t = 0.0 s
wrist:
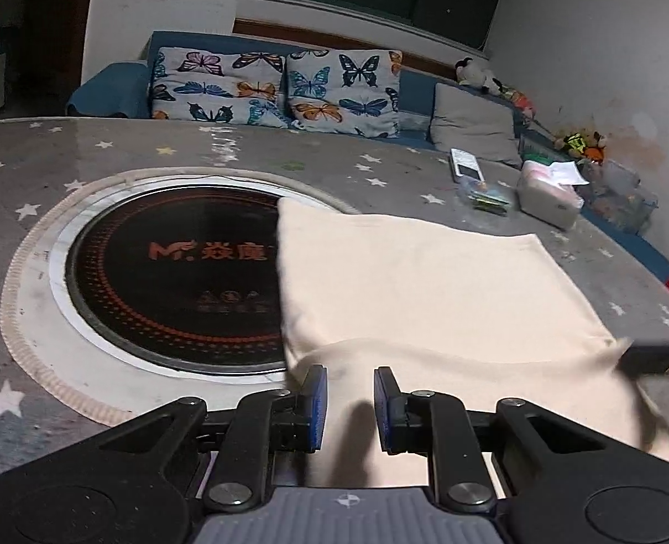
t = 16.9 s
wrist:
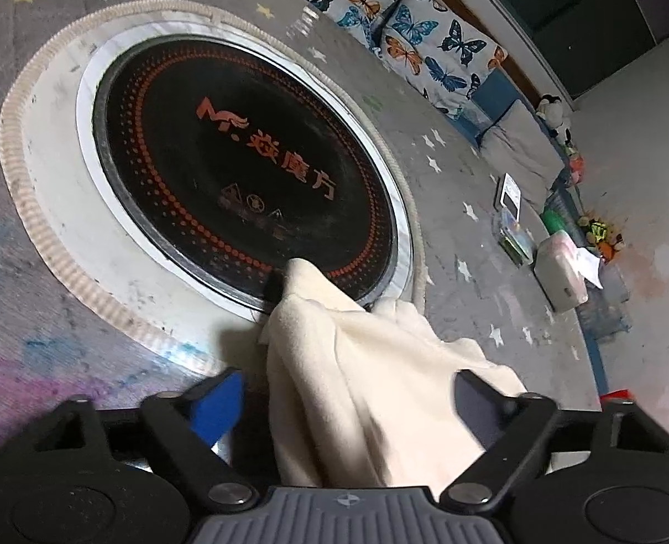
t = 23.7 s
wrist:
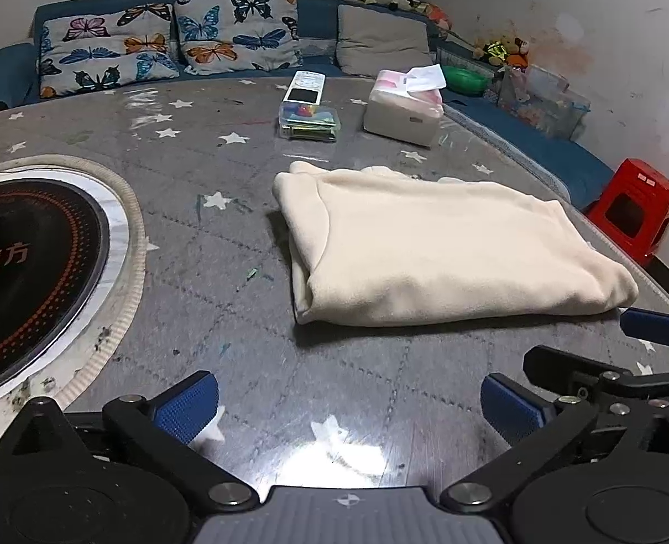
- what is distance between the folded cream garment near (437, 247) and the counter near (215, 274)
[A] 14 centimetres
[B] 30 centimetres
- A
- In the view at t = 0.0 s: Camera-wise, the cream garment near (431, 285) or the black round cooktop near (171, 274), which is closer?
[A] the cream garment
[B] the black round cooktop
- B
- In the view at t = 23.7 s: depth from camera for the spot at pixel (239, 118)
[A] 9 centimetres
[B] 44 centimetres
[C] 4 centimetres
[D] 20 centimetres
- B
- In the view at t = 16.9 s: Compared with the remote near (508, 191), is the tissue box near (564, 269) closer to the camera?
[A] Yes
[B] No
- A
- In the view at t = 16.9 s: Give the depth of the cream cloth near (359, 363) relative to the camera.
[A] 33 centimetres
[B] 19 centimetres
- B
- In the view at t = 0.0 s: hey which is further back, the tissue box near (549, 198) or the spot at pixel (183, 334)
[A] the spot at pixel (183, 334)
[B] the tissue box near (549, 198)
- B
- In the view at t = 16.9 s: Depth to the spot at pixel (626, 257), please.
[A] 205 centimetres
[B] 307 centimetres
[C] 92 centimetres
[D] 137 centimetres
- A
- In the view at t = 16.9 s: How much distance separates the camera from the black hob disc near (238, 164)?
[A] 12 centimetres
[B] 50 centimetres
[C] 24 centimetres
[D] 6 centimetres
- C
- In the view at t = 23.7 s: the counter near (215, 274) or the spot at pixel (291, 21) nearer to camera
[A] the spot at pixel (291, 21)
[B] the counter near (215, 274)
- B
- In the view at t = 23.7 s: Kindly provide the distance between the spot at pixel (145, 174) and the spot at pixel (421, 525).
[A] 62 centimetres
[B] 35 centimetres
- B
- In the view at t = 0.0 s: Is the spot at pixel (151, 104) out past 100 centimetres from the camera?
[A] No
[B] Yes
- B
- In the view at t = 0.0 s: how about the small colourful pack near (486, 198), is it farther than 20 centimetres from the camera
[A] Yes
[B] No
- A
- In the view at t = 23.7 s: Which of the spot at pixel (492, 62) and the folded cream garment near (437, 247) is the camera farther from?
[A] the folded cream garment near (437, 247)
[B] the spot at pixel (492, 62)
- B
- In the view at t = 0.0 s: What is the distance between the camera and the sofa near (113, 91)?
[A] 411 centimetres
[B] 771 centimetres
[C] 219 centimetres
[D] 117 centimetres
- D
